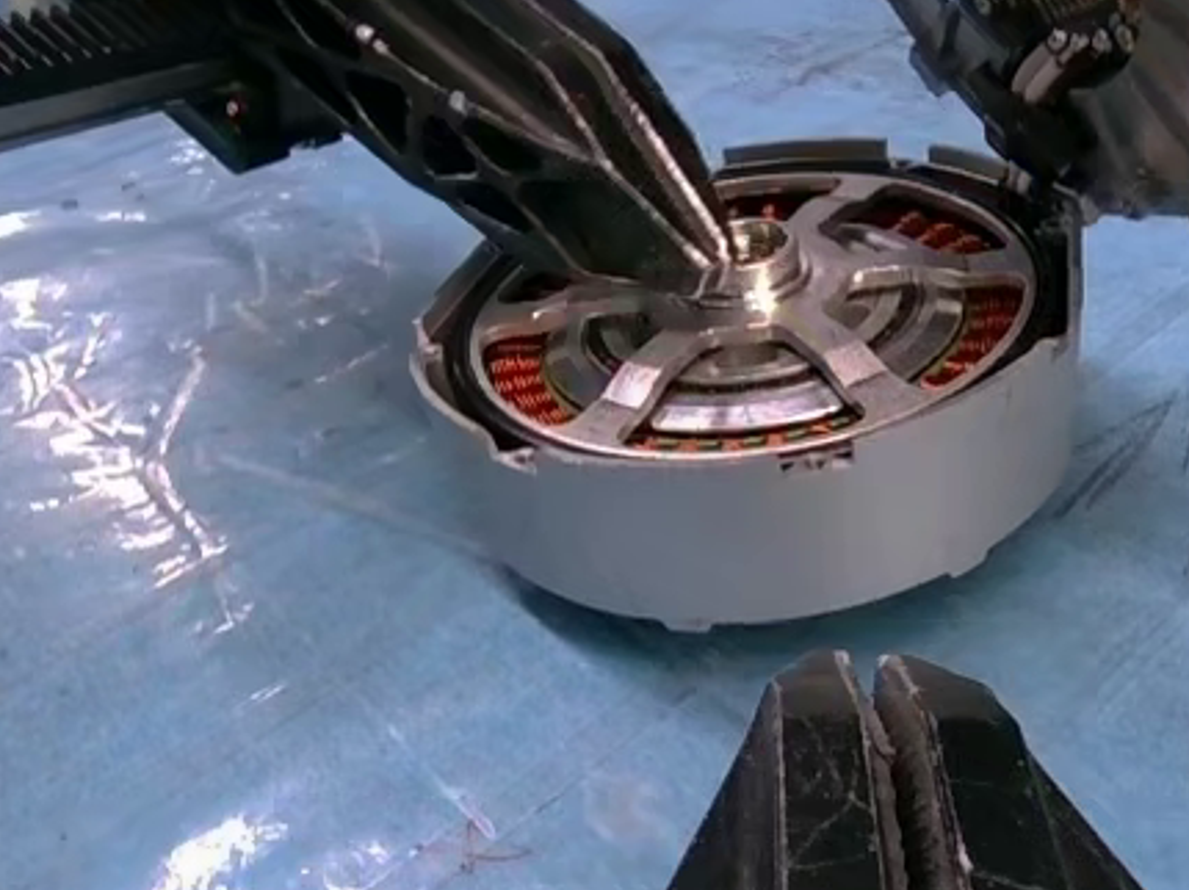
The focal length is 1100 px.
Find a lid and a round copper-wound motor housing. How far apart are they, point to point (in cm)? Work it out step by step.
Lid: at (1121, 45), depth ≈ 12.6 cm
Round copper-wound motor housing: at (803, 440), depth ≈ 12.4 cm
Offset across the image ≈ 6.0 cm
Depth offset = 12.6 − 12.4 = 0.2 cm
Straight-line distance = √(offset across the image² + depth offset²) = √(6.0² + 0.2²) = 6.0 cm
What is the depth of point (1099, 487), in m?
0.157
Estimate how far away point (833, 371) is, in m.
0.132
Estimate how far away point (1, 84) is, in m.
0.135
